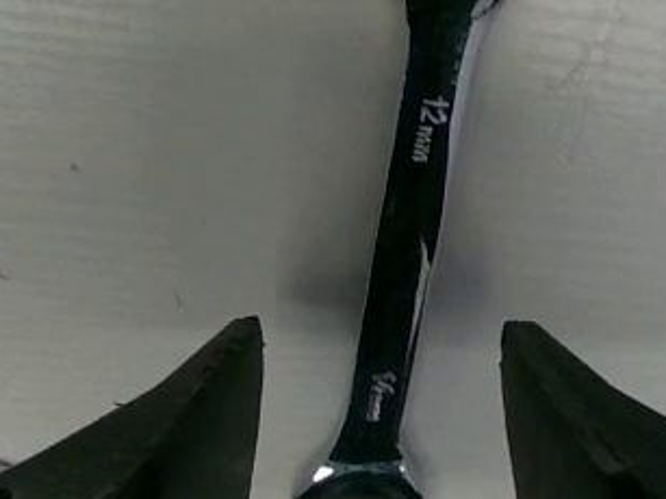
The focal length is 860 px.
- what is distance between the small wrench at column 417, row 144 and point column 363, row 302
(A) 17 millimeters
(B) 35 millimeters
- B
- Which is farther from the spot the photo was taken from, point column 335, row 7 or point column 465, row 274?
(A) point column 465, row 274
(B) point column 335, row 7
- A
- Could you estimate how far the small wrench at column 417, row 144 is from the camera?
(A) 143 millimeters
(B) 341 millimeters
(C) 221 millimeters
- A
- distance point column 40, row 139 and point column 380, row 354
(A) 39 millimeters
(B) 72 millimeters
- B
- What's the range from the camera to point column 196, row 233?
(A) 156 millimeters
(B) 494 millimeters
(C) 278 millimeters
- A
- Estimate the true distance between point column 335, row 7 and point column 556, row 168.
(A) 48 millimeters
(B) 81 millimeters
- A
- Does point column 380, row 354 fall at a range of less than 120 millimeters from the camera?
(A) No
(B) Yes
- A
